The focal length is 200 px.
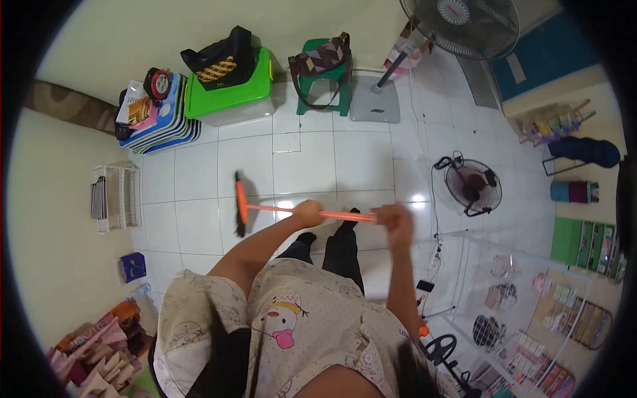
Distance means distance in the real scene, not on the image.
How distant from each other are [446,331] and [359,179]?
5.525 ft

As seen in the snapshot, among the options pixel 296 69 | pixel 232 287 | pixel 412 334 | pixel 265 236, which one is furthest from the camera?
pixel 296 69

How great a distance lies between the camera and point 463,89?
1.27 metres

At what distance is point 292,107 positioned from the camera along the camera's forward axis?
1.23 m

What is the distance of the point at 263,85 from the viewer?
0.91 meters

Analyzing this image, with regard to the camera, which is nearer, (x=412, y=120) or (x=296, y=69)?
(x=296, y=69)

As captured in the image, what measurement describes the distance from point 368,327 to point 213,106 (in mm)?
1181

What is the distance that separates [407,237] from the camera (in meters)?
0.38

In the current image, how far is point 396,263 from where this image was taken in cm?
38.7

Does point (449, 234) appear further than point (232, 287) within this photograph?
Yes

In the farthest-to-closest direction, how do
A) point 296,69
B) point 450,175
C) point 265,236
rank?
1. point 450,175
2. point 296,69
3. point 265,236

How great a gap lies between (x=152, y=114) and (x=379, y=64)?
1482mm

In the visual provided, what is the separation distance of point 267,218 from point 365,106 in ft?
3.19

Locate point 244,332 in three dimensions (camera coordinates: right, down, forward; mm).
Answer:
(-74, 123, 160)

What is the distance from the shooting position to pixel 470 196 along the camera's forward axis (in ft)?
3.63

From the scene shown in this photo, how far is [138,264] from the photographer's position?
3.865 feet

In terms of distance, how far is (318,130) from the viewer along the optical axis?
125.7 cm

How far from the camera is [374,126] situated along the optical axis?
1.25 metres

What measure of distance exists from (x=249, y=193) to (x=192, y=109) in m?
0.66

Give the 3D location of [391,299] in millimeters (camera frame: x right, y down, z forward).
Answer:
(153, 199, 385)

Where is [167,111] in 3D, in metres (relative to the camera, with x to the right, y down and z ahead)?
(-0.894, -0.555, 0.847)

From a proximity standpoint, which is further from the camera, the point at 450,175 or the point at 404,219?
the point at 450,175

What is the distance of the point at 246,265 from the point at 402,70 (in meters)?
1.58
